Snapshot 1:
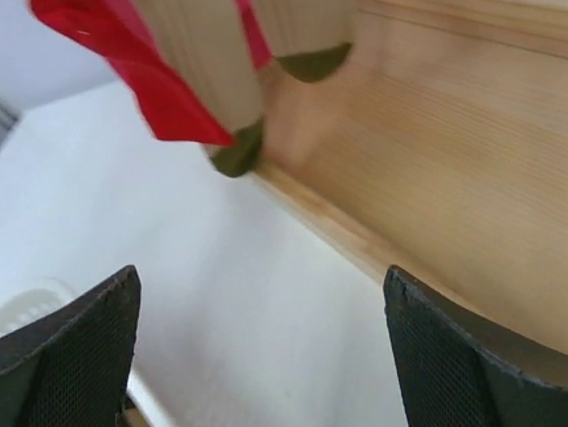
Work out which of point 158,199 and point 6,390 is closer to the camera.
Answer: point 6,390
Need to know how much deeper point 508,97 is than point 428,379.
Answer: 28.1 centimetres
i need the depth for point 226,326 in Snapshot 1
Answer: 40.3 centimetres
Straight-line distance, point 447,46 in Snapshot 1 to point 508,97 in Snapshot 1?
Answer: 9.1 centimetres
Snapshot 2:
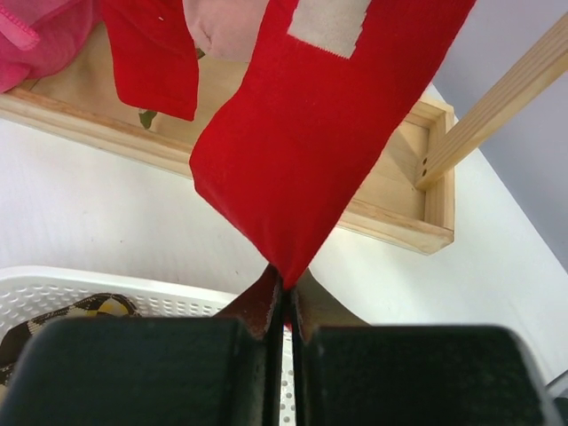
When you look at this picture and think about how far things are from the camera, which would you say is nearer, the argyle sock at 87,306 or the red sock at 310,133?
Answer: the red sock
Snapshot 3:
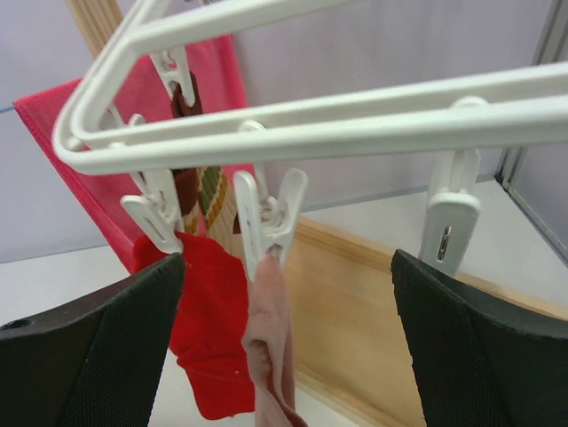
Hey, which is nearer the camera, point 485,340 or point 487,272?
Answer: point 485,340
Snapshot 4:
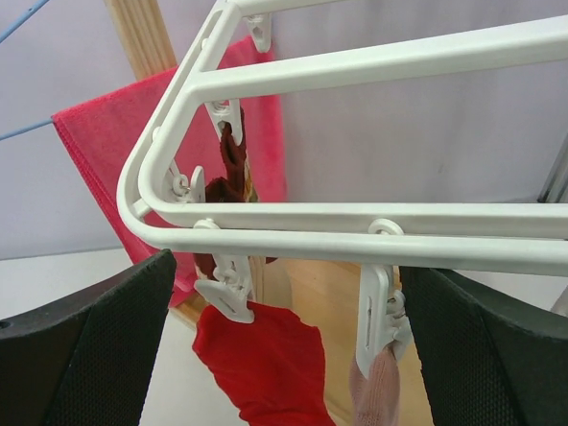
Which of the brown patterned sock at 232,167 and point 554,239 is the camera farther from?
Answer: the brown patterned sock at 232,167
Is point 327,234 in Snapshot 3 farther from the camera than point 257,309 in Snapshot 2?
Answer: yes
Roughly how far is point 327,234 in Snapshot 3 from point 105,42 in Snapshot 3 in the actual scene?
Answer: 40.0 centimetres
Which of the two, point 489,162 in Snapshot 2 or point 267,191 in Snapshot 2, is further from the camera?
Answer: point 489,162 in Snapshot 2
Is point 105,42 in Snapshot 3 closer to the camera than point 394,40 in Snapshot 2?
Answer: no
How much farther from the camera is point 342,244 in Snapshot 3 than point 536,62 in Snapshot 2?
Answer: 24.8 centimetres
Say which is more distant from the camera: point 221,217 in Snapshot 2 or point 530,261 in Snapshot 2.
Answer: point 530,261 in Snapshot 2
